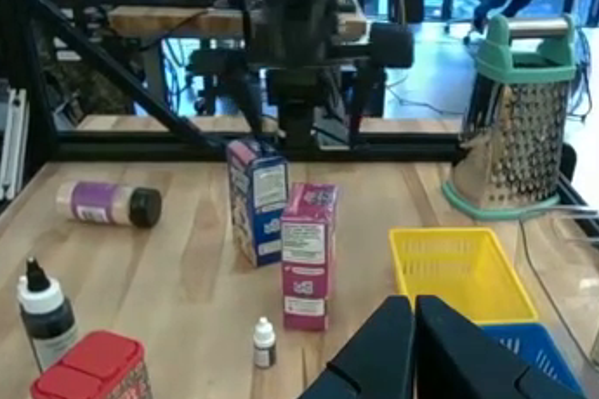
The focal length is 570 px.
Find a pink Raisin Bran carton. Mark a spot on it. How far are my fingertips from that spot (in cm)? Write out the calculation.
Where the fingertips would meet: at (424, 328), depth ≈ 10.9 cm
Pink Raisin Bran carton: at (313, 198), depth ≈ 49.7 cm
Forward = object depth − fingertip depth = 49.7 − 10.9 = 38.8 cm
Right of the fingertips ≈ -6.0 cm
Down from the fingertips ≈ -4.8 cm
Total distance = √(forward² + right² + down²) = √(38.8² + (-6.0)² + (-4.8)²) = 39.6 cm
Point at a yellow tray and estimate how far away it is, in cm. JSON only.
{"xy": [452, 266], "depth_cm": 60.5}
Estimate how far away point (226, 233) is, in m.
0.669
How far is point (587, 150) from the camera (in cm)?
306.6
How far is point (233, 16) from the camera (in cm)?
162.9
